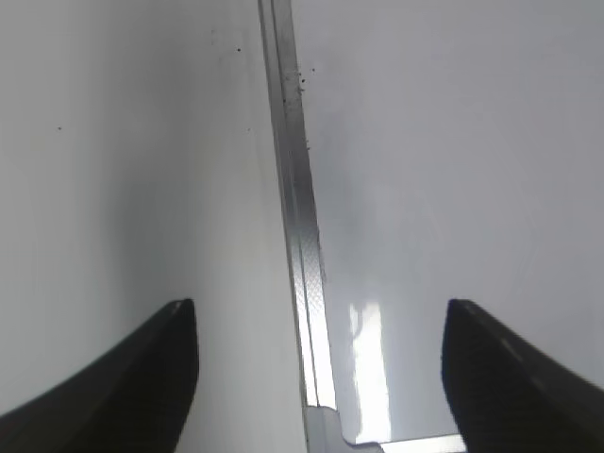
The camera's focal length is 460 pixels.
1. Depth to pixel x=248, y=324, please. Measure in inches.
11.5 in
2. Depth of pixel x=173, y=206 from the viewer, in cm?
29.4 cm
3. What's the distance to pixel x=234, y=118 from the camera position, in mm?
296 mm
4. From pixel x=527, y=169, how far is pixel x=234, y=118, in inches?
7.4 in
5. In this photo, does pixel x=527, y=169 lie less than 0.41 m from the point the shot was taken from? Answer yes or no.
yes
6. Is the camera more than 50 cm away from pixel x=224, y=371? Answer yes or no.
no
